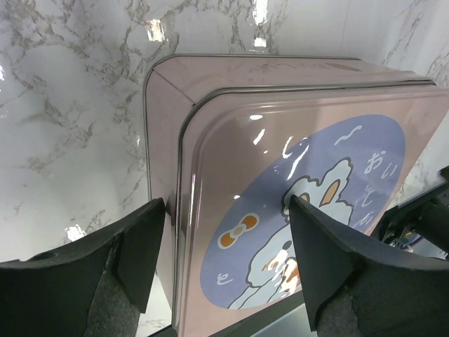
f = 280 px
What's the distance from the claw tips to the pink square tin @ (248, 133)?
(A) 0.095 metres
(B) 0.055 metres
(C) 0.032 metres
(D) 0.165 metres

(B) 0.055 metres

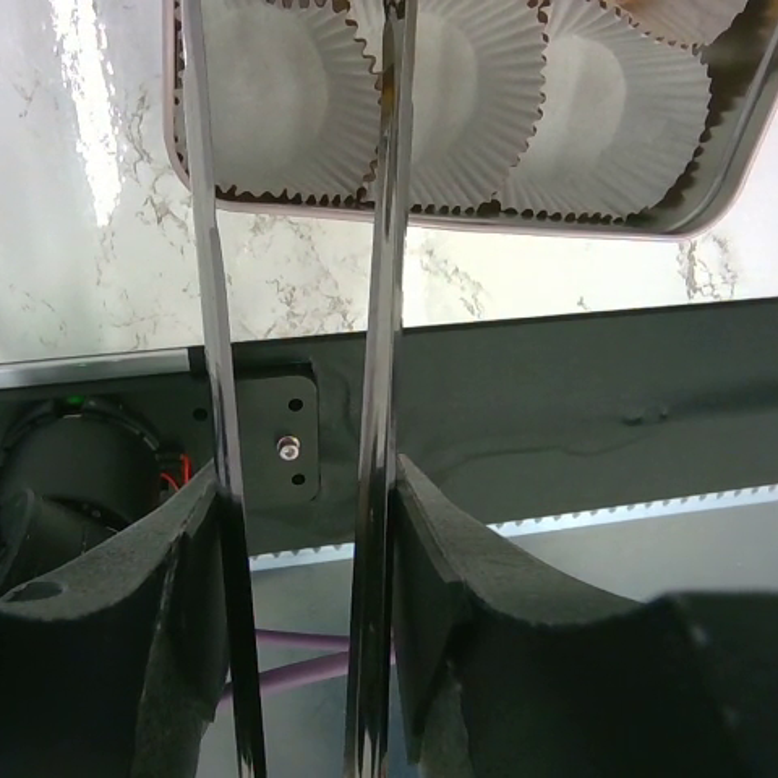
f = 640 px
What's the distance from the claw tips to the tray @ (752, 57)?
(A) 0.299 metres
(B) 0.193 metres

(B) 0.193 metres

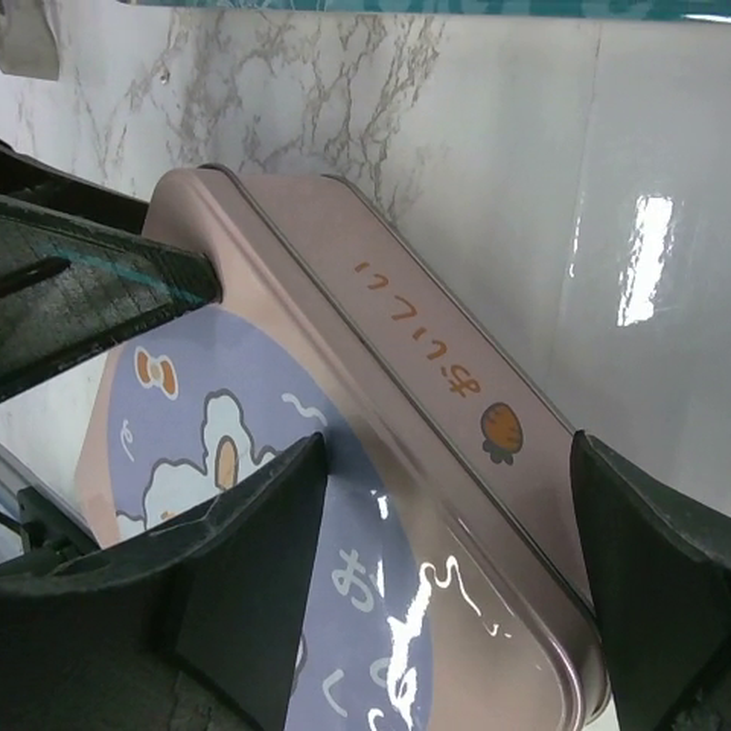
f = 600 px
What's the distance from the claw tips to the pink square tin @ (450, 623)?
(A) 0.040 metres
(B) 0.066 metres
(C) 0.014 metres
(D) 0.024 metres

(A) 0.040 metres

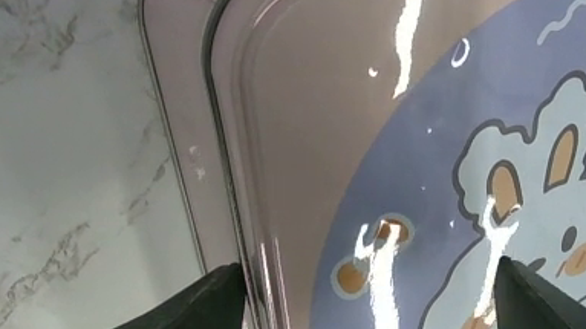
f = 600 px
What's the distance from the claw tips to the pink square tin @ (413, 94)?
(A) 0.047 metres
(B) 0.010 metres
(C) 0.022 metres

(A) 0.047 metres

